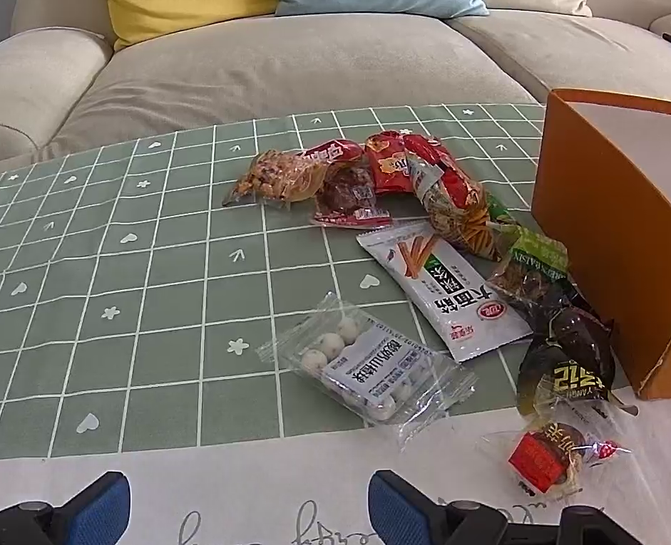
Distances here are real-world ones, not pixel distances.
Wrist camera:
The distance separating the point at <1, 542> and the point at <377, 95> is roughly 0.68 m.
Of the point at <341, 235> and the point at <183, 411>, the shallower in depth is the point at <183, 411>.
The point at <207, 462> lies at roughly 0.27 m from the camera.
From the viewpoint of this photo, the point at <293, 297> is 0.37 m away.
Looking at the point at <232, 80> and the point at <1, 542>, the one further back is the point at <232, 80>.
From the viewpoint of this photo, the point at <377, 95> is 0.68 m away.
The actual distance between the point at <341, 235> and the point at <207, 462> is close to 0.22 m.
